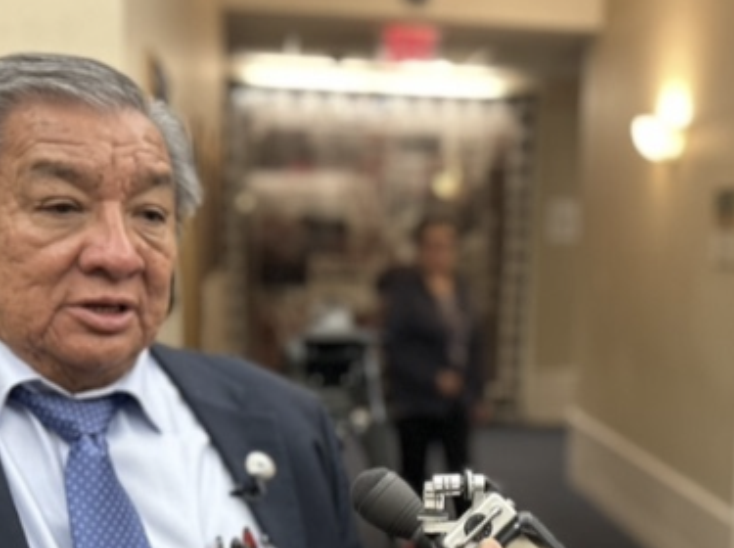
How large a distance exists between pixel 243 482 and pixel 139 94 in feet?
1.35

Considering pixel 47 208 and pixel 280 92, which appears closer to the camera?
pixel 47 208

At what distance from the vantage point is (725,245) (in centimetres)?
496

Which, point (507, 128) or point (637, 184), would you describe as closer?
point (637, 184)

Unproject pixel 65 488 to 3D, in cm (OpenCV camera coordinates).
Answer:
(-29, 21, 117)

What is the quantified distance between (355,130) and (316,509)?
8486mm

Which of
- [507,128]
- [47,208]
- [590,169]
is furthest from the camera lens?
[507,128]

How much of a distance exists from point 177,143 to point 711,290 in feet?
13.7

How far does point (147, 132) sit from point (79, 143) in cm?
8

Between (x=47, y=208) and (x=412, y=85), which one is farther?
(x=412, y=85)

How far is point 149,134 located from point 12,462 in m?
0.35

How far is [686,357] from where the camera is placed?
5.46 m

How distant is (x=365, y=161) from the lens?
31.9 ft

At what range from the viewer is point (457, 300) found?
5.63m

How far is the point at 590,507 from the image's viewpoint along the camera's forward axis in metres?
6.69

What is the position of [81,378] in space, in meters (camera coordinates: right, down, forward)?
(-0.28, 0.11, 1.22)

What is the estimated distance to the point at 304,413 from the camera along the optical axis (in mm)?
1418

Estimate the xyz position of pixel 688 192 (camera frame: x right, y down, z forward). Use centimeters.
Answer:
(151, -38, 548)

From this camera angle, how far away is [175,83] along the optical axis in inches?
136

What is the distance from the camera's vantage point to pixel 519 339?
9.77m

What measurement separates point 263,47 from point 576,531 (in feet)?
14.6

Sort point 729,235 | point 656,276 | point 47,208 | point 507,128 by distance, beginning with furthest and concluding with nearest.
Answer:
point 507,128 → point 656,276 → point 729,235 → point 47,208

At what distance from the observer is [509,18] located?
699 cm
